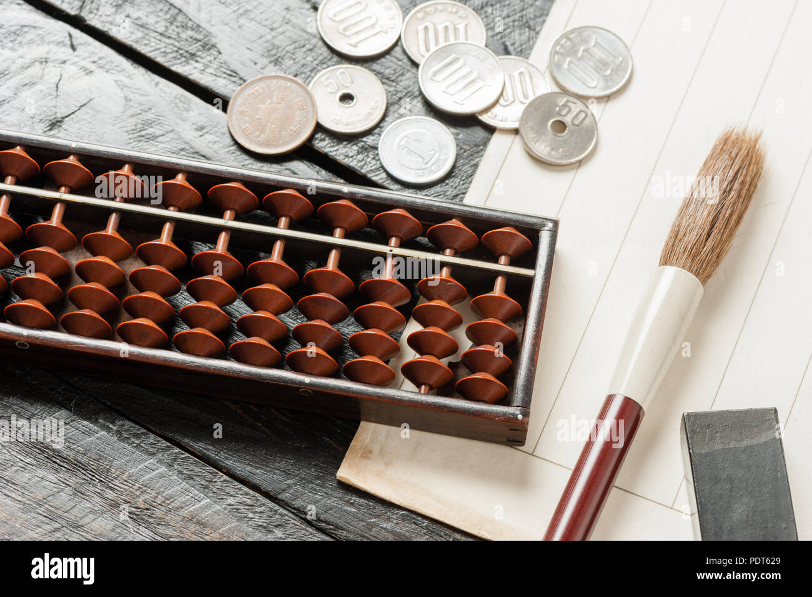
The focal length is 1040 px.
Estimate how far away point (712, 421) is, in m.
0.262
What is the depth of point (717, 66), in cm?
30.2
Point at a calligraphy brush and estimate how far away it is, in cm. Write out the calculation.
Pixel: (661, 322)
Edge pixels: (563, 537), (746, 130)
Size in the image = √((746 - 563)² + (537 - 130)²) = 446 px
Real size ≈ 11.5 cm
Distance = focal length × real size / size in the image = 1040 × 11.5 / 446 = 26.8 cm
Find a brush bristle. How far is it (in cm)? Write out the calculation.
Pixel: (715, 204)
Edge pixels: (683, 269), (749, 132)
Size in the image = √((749 - 683)² + (269 - 132)²) = 152 px
Real size ≈ 4.0 cm
Distance = focal length × real size / size in the image = 1040 × 4.0 / 152 = 27.4 cm
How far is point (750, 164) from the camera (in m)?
0.280
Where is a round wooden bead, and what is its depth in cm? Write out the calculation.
Pixel: (255, 352)
Edge pixels: (229, 347), (281, 357)
Size in the image = √((281 - 229)² + (357 - 347)²) = 53 px
Real size ≈ 1.3 cm
Distance = focal length × real size / size in the image = 1040 × 1.3 / 53 = 25.5 cm
